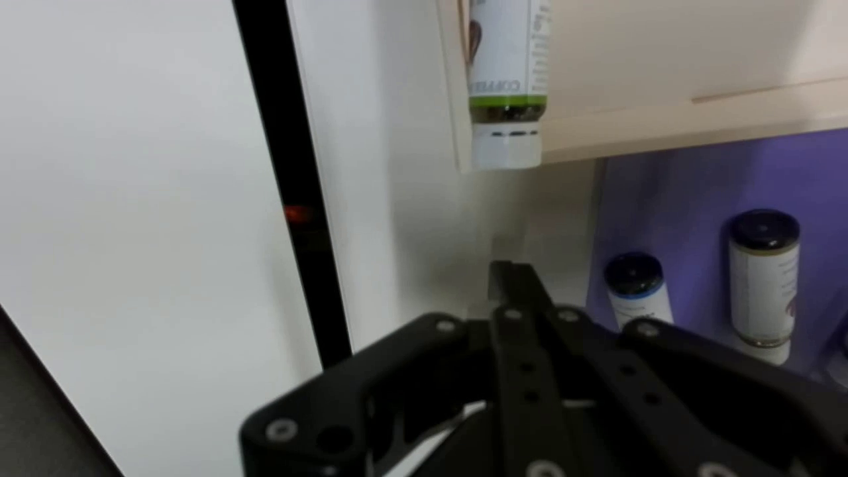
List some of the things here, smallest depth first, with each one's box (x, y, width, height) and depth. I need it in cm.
1. white bottle: [468, 0, 83, 169], 13.3 cm
2. wooden shelf: [439, 0, 409, 171], 17.5 cm
3. bottle with black cap: [729, 209, 71, 139], 19.2 cm
4. bottle with black cap: [604, 252, 69, 77], 20.6 cm

